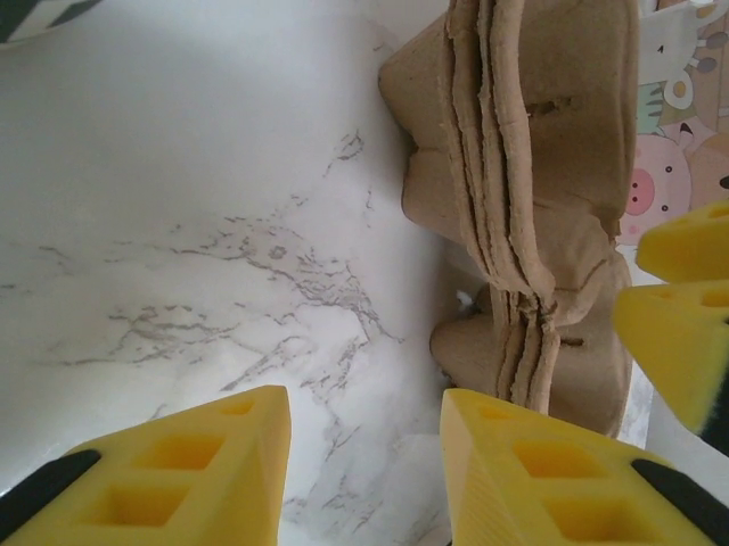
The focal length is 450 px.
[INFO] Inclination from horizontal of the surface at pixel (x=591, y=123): 74°
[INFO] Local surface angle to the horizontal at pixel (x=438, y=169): 73°
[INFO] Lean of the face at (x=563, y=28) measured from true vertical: 24°
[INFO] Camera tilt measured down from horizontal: 43°
